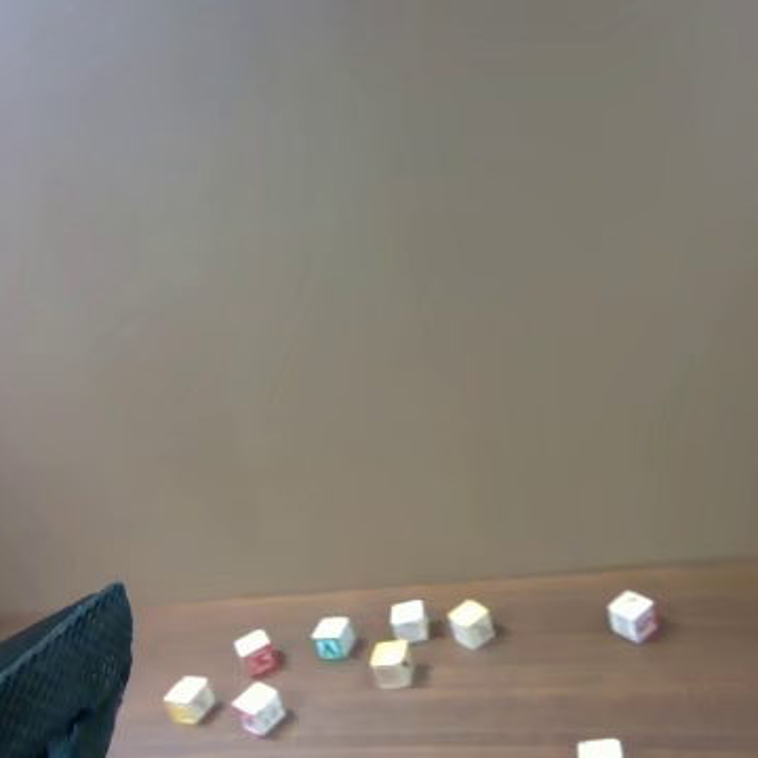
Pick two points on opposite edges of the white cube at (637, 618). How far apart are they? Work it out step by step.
True size ≈ 4.5 cm
Edge pixels: (609, 606), (655, 626)
Size in pixels = √((655 - 609)² + (626 - 606)²) = 50 px
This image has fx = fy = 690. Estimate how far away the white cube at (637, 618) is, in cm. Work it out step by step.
Depth = focal length · true size / size in pixels = 690 · 4.5 / 50 = 62.1 cm
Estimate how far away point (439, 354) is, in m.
0.70
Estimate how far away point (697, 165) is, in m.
0.59
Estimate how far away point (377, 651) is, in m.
0.65
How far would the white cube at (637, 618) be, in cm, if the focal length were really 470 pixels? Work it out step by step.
Depth = focal length · true size / size in pixels = 470 · 4.5 / 50 = 42.3 cm
